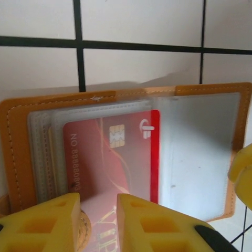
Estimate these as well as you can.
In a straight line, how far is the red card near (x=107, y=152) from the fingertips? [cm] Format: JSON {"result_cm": 2.3}
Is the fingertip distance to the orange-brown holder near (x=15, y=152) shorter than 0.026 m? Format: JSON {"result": false}
